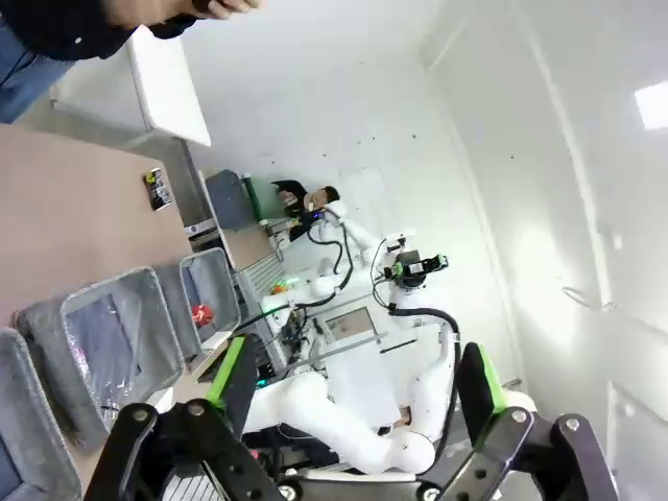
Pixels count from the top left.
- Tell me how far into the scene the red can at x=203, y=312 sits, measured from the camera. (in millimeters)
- 905 mm
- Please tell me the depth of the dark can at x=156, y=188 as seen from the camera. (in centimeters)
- 90.6 cm
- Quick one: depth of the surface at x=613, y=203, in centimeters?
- 160.0 cm
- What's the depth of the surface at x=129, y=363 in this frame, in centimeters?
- 61.3 cm
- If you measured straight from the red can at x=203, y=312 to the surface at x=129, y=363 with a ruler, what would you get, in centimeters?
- 30.2 cm
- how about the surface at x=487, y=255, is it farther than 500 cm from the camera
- no
